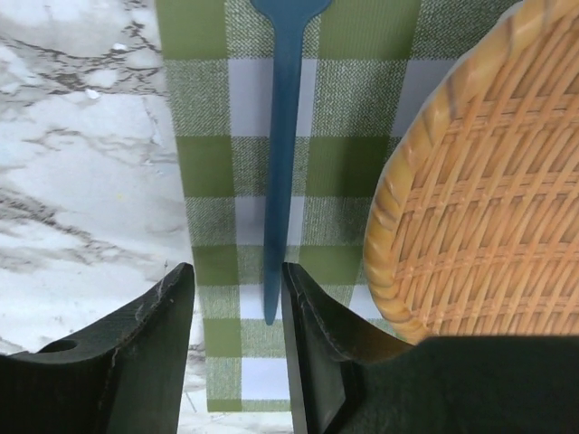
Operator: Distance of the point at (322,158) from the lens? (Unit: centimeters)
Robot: roughly 12.9cm
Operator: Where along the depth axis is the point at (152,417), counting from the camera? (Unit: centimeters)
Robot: roughly 8.3cm
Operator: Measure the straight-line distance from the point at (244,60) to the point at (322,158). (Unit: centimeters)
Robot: roughly 4.0cm
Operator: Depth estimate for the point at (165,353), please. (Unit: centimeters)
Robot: roughly 9.4cm
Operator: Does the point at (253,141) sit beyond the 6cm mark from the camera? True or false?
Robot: true
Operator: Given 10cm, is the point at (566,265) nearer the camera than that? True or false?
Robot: false
